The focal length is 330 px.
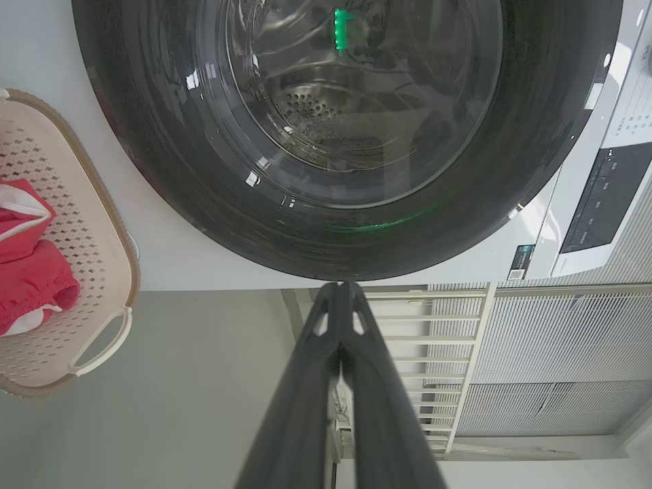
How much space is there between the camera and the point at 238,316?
1.224 meters

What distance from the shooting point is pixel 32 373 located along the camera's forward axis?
377mm

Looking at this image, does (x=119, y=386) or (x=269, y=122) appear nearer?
(x=269, y=122)

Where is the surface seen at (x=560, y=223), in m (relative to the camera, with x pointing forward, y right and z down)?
(0.441, 0.327, -0.030)

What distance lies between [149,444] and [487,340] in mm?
1999

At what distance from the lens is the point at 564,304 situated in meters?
1.834

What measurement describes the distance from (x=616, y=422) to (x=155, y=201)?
3.534m

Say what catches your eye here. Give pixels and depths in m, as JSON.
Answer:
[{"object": "basket", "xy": [102, 224], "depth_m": 0.482}, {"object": "door", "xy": [340, 136], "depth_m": 0.439}]

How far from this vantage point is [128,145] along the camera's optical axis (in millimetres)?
382

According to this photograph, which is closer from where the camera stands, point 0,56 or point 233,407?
point 0,56

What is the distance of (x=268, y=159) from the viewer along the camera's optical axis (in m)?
0.445

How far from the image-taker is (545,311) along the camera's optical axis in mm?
1882

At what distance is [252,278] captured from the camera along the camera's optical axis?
55.1 centimetres

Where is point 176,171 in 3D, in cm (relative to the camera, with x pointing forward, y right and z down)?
(39.9, -17.5, -8.5)

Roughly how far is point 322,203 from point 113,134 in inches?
9.90

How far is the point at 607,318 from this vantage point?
6.033 feet

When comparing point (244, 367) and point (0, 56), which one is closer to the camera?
point (0, 56)

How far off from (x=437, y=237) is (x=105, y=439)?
27.01 inches
